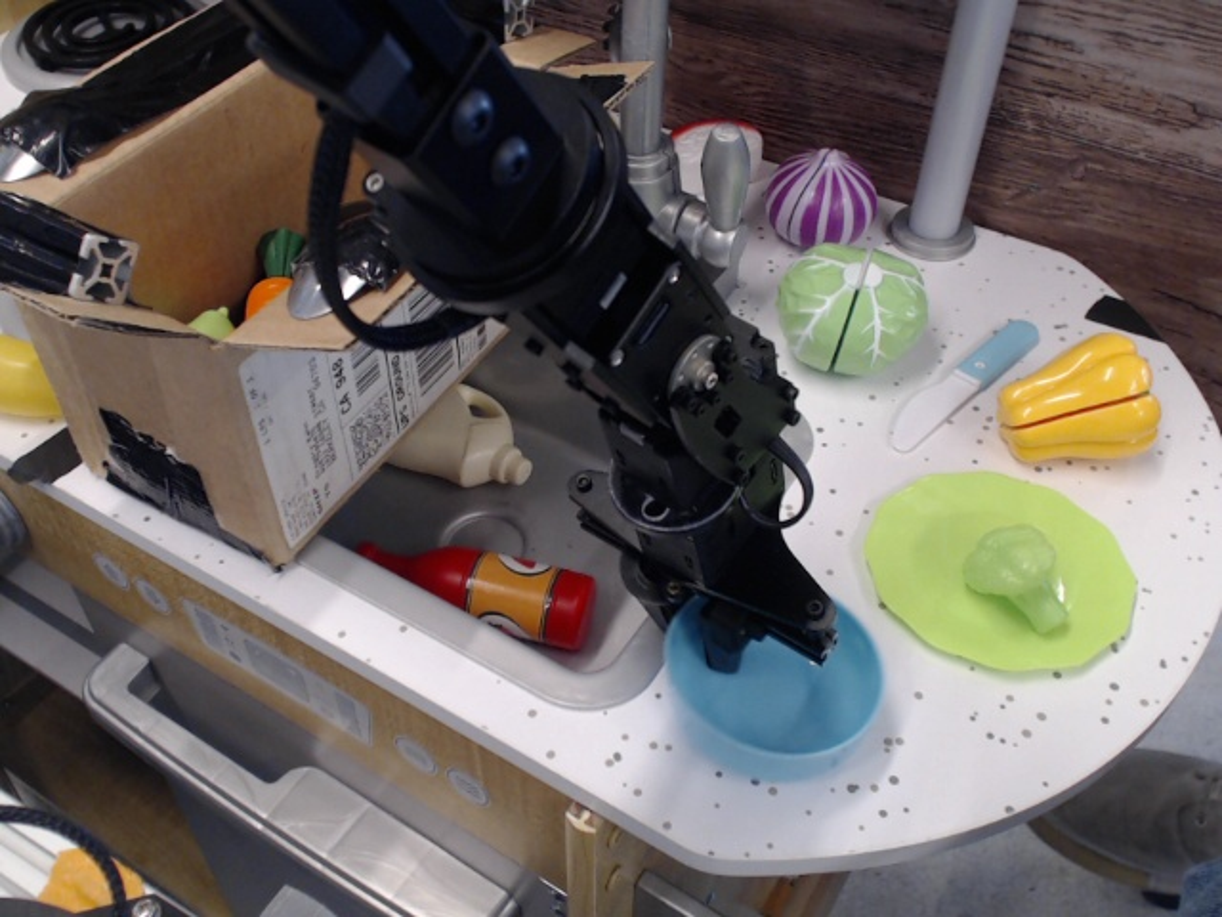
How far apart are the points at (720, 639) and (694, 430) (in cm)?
12.4
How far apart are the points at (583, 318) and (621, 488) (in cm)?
10.6
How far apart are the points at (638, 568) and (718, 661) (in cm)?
5.1
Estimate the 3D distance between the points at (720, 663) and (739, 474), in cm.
11.7
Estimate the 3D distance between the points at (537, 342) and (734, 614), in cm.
15.2
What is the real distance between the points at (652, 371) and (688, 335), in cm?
1.3
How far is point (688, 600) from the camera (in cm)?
43.6
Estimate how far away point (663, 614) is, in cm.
42.1
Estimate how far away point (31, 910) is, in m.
0.26
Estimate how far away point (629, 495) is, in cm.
34.0
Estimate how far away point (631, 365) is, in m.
0.26
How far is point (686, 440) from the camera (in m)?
0.29
